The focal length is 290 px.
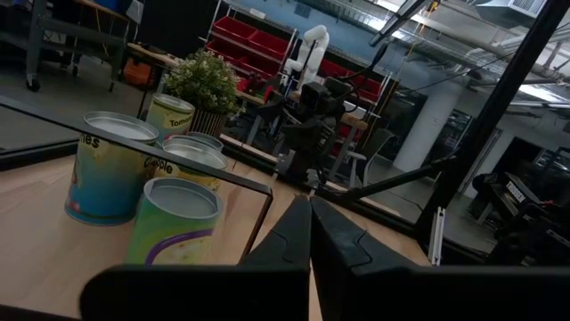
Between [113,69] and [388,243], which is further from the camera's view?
[113,69]

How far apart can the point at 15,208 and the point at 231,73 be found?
46.4 cm

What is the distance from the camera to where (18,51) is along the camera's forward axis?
3207mm

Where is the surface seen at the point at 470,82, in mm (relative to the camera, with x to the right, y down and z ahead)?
(3016, -1322, 4689)

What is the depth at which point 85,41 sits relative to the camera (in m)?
3.522

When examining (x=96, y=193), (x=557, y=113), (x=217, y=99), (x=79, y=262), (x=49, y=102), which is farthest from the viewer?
(x=557, y=113)

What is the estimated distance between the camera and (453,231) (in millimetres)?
3651

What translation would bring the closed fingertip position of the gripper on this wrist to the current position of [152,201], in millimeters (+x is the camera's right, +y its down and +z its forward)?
(-110, 9, 104)

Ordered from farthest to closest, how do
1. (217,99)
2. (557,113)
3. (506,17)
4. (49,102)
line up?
1. (557,113)
2. (506,17)
3. (49,102)
4. (217,99)

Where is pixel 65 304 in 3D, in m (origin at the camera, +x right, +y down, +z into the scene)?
(-0.155, 0.099, 0.200)

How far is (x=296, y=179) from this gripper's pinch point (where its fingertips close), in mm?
687

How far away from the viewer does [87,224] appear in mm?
278

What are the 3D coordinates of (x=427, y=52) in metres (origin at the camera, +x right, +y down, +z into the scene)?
(2.298, -1.806, 4.663)

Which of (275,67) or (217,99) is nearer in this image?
(217,99)

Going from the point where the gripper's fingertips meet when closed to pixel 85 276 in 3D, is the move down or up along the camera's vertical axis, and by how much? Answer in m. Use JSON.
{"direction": "down", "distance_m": 0.071}

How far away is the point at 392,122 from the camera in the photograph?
190.66 inches

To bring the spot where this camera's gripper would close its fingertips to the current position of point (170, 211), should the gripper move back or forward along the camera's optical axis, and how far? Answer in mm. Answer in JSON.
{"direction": "forward", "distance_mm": 103}

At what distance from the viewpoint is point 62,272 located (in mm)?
221

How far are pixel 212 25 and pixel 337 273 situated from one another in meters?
4.738

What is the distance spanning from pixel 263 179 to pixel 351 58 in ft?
14.873

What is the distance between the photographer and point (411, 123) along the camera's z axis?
15.814 ft

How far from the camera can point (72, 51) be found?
132.62 inches

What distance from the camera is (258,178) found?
711mm

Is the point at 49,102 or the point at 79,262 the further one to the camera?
the point at 49,102

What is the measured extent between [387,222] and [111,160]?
0.682 metres

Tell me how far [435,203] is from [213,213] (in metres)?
0.682

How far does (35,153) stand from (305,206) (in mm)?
481
